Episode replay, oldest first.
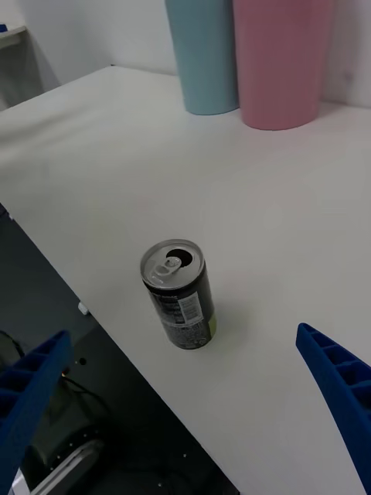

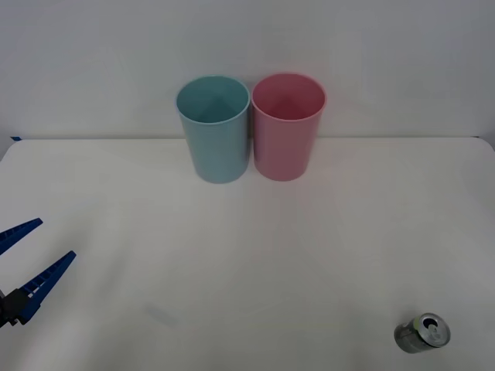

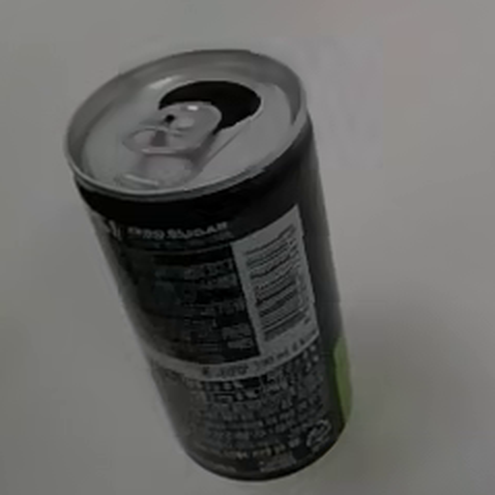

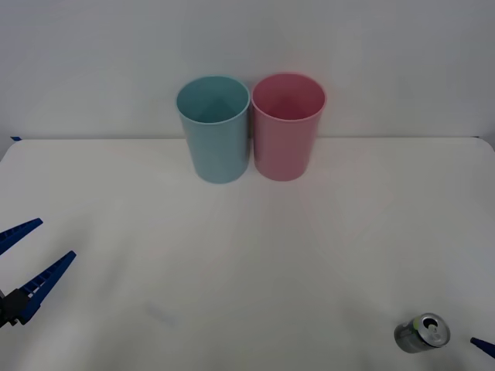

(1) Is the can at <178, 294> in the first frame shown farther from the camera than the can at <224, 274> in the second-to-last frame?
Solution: Yes.
